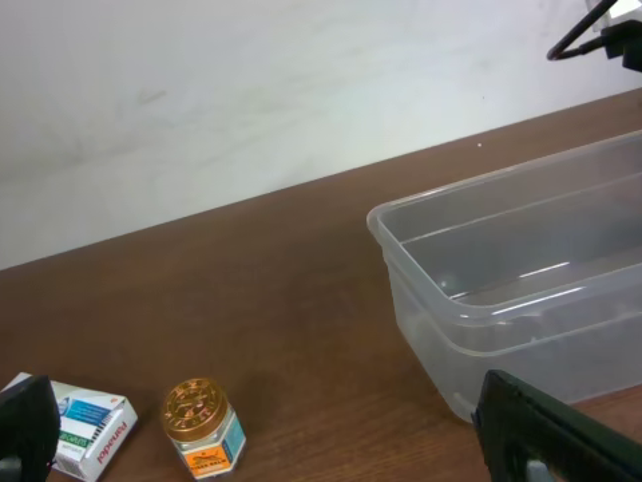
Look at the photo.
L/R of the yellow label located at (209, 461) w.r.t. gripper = left
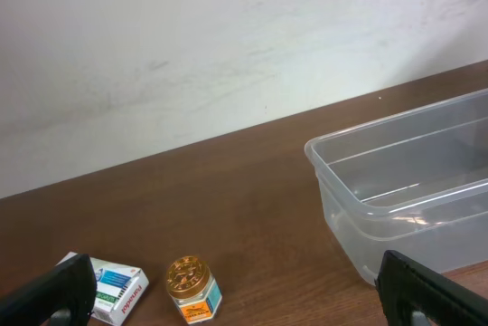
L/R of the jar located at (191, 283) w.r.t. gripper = left
